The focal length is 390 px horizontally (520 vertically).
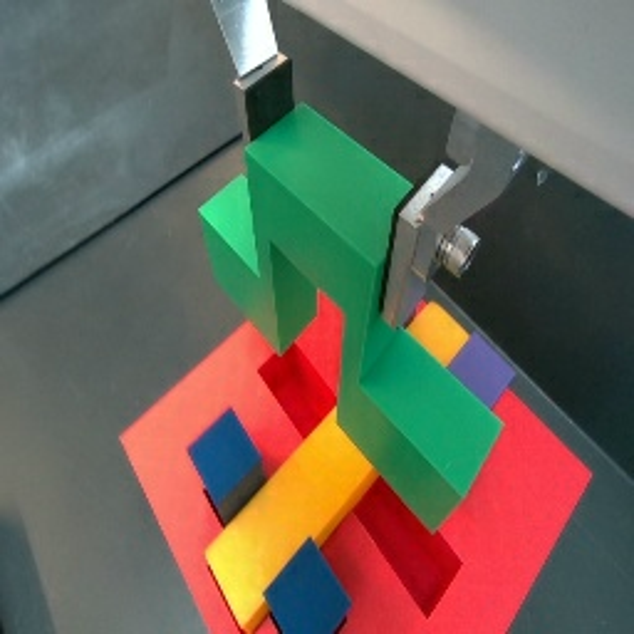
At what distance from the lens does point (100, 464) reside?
1.036 ft

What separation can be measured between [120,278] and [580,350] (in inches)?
16.75

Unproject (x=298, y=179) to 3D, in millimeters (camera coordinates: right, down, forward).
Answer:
(-4, -36, 134)

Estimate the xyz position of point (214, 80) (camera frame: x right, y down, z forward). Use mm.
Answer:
(-118, -219, 474)

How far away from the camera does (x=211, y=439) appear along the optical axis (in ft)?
0.693

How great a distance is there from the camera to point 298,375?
33.3 centimetres

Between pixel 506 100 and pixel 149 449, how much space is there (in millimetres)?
264

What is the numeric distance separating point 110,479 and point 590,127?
1.137ft

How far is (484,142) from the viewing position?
0.283ft

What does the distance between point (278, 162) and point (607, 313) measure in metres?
0.274

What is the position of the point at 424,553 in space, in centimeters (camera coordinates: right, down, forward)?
(8.2, 12.7, 27.4)

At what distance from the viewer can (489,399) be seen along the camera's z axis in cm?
22.0

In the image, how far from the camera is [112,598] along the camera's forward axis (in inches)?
10.81

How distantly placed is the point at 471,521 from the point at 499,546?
18 millimetres

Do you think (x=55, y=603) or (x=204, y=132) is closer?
(x=55, y=603)

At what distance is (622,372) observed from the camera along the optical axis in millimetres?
286

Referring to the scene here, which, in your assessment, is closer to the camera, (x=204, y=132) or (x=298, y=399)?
(x=298, y=399)

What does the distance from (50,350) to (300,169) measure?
0.338 meters

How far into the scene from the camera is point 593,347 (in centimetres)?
29.7

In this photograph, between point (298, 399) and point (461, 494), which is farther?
point (298, 399)

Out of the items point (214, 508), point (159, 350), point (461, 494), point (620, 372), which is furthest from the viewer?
point (159, 350)

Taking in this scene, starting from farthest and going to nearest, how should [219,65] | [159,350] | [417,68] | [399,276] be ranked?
[219,65] → [159,350] → [399,276] → [417,68]

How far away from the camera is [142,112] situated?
43.9 cm
